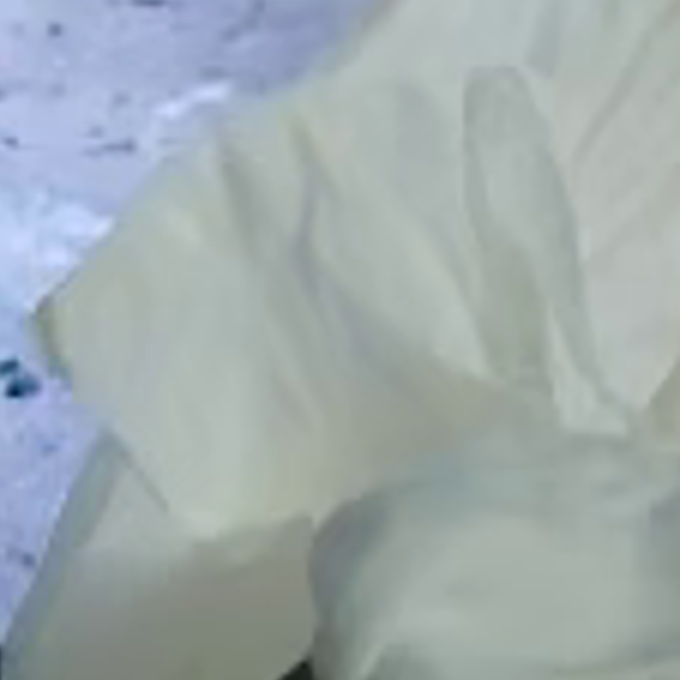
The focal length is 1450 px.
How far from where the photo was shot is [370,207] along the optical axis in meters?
0.313

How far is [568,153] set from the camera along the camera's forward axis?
0.349 meters

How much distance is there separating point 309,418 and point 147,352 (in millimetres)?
40

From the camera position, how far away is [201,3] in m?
0.296

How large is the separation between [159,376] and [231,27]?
0.072 meters

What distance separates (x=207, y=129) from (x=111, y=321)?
1.73 inches

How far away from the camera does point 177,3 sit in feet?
0.961

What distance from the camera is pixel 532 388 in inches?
13.09

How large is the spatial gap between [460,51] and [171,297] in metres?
0.089

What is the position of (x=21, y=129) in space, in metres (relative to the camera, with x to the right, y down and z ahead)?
(-0.060, -0.040, 0.277)

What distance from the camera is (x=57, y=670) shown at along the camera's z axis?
0.934ft

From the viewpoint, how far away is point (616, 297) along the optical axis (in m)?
0.362

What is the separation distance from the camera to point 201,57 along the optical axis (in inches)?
11.69

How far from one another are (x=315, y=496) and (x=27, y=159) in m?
0.094

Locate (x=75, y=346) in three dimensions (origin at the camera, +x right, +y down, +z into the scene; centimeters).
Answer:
(-5.2, 0.1, 28.6)

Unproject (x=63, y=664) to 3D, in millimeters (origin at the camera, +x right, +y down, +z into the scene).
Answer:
(-56, 65, 285)

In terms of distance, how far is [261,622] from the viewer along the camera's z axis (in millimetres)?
297

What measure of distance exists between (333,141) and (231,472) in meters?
0.073
